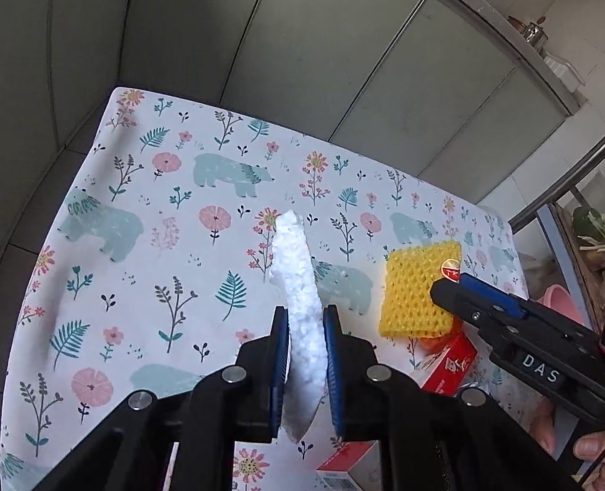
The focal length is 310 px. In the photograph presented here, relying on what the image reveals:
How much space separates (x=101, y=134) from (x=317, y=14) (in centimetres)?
74.1

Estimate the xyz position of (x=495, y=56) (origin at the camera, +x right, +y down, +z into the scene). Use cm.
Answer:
(60.2, -58.9, 68.7)

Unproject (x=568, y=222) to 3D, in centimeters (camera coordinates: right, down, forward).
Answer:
(61.6, -5.0, 51.7)

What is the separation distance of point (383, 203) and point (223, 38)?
29.97 inches

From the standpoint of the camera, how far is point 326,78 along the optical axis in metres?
0.83

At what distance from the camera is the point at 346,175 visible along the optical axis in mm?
286

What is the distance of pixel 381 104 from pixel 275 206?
83.5 centimetres

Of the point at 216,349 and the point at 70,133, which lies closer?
the point at 216,349

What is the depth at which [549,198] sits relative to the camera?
56.0cm

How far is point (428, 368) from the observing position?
19.0 centimetres

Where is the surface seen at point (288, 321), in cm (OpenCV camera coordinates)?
(-0.5, 2.8, 11.1)

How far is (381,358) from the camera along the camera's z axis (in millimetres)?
205

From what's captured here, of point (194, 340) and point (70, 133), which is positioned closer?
point (194, 340)

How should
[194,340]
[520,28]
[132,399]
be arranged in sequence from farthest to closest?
1. [520,28]
2. [194,340]
3. [132,399]

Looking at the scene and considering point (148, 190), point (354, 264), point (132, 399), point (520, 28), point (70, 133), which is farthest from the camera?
point (520, 28)

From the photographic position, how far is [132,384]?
0.434 ft

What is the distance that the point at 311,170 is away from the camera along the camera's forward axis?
0.892 feet

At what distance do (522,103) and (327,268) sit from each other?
108.4 centimetres

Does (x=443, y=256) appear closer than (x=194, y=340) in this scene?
No

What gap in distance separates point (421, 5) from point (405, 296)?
32.79 inches

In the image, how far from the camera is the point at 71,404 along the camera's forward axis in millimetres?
109

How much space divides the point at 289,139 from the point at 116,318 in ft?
0.68

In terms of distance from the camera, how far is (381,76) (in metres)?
0.82
